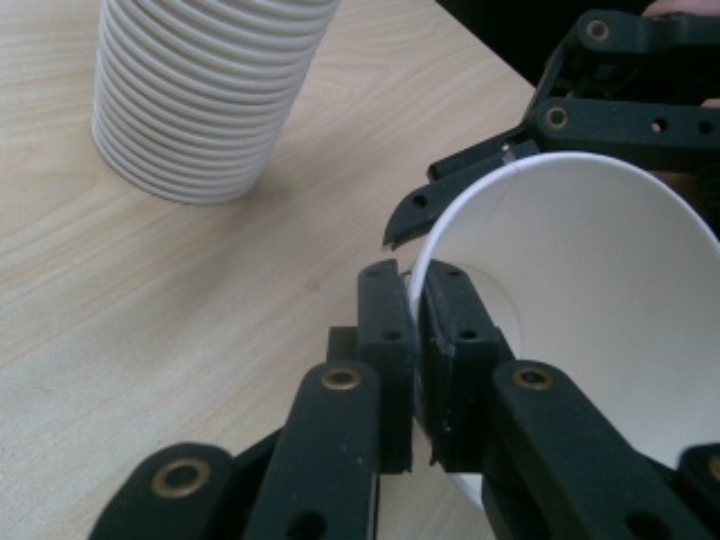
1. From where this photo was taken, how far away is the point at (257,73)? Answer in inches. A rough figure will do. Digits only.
6
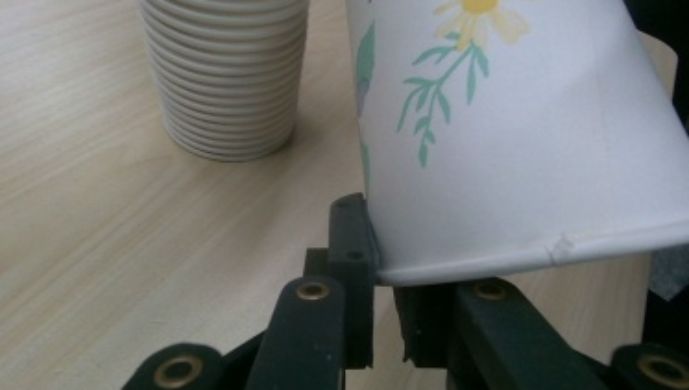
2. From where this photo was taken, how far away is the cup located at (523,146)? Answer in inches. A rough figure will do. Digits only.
3
